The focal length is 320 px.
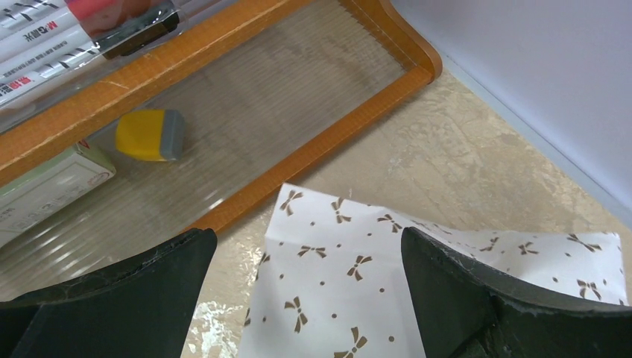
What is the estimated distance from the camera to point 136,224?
0.293 metres

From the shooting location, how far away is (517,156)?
31.9 centimetres

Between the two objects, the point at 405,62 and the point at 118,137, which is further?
the point at 405,62

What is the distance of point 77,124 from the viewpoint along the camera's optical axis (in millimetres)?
147

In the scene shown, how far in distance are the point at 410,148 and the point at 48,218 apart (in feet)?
1.137

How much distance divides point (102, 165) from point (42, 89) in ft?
0.437

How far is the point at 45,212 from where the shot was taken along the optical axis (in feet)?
0.862

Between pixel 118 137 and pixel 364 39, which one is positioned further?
pixel 364 39

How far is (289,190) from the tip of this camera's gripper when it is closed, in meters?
0.135

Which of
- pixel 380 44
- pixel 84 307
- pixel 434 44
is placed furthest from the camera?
pixel 434 44

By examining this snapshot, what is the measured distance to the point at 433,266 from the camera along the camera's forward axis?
0.355ft

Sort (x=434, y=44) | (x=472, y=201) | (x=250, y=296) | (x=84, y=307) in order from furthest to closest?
(x=434, y=44), (x=472, y=201), (x=250, y=296), (x=84, y=307)

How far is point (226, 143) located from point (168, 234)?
0.101m

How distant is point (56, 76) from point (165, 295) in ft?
0.389

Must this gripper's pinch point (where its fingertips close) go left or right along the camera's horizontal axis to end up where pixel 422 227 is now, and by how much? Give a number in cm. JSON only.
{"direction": "right", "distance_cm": 9.7}

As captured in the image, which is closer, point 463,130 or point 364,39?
point 463,130

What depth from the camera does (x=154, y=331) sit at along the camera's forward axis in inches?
3.87

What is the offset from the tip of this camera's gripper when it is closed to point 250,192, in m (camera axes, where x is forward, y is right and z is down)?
(0.132, -0.054, -0.015)

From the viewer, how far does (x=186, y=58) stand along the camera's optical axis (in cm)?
15.9

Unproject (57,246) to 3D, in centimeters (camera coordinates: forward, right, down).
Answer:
(28.5, -23.6, 5.8)

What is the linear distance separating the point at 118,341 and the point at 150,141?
0.235 meters

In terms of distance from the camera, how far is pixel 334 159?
0.315 m

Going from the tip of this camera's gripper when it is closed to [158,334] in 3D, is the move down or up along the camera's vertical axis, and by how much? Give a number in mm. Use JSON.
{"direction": "down", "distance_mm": 25}

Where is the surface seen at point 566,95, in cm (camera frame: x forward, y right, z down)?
(29.5, 22.9, -8.1)

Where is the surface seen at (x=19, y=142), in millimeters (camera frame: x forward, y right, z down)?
(145, -137, -18)

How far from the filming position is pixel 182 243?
0.391 ft

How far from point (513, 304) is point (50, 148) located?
18.7 cm
